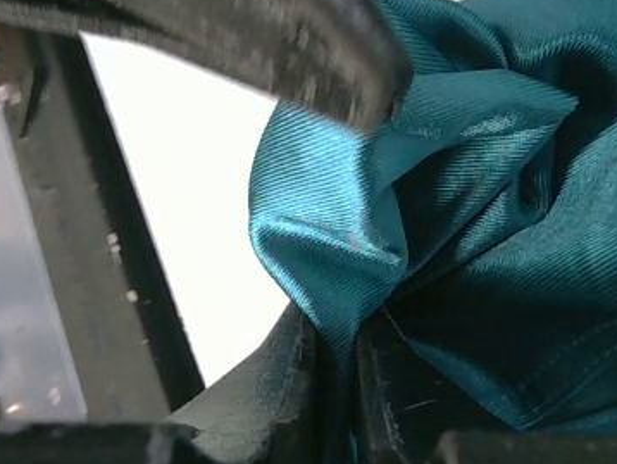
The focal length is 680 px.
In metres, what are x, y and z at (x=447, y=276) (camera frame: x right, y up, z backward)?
(0.026, -0.008, -0.123)

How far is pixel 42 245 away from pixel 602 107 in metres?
0.377

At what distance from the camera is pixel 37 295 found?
458mm

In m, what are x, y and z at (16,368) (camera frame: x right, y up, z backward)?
(-0.241, -0.112, -0.568)

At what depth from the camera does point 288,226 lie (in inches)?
4.64

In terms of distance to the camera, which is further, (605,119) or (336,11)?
(605,119)

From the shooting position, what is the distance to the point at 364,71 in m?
0.068

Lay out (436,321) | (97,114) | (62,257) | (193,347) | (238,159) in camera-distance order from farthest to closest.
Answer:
(62,257), (97,114), (193,347), (238,159), (436,321)

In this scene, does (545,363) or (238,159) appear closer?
(545,363)

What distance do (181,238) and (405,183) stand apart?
15.9cm

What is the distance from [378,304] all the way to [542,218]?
0.105ft

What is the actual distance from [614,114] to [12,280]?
500 millimetres

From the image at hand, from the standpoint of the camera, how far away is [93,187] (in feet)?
1.084

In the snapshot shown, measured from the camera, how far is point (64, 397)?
441 millimetres

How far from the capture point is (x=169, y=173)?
26.1 cm

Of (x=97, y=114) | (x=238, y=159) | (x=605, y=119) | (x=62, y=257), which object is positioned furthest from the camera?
(x=62, y=257)

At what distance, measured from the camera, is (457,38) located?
4.36 inches

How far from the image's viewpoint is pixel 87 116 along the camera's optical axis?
33.1cm

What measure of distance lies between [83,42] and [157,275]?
0.119 m

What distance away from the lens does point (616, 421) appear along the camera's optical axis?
0.102m

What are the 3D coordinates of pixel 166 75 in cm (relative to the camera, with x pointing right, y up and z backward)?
(-5.2, 5.7, -24.8)

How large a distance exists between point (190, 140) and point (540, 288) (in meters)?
0.157
